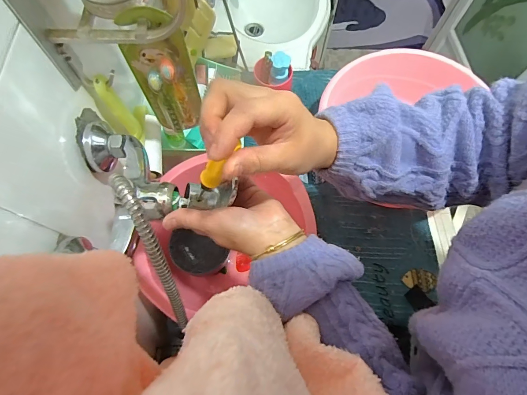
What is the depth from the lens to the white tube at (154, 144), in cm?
48.4
